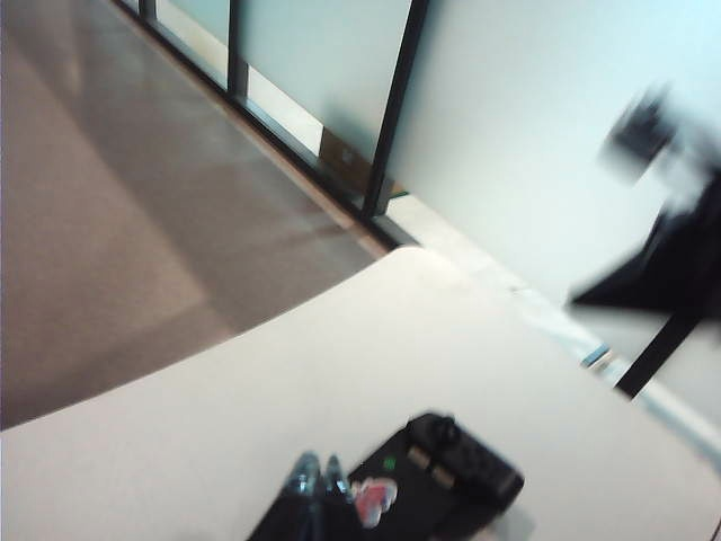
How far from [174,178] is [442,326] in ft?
5.778

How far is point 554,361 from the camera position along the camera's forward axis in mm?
611

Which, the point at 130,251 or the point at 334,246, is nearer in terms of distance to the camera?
the point at 130,251

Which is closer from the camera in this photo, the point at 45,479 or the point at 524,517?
the point at 45,479

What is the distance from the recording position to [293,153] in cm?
234.7

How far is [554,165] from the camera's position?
52.37 inches

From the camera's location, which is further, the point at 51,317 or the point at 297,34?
the point at 297,34

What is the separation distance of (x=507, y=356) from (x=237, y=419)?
314 millimetres

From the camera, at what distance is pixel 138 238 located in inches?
69.57

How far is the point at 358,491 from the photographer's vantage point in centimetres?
41.0

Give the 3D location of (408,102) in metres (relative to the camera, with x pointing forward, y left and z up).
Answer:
(1.662, -0.124, 0.552)

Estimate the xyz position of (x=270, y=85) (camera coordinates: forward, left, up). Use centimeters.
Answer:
(246.0, 47.6, 89.6)

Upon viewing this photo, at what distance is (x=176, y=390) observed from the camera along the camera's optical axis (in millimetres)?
481

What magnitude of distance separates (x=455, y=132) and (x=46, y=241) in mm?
1352

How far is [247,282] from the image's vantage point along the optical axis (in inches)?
67.55

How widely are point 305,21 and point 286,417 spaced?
6.185ft

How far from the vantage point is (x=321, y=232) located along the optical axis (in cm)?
200.5
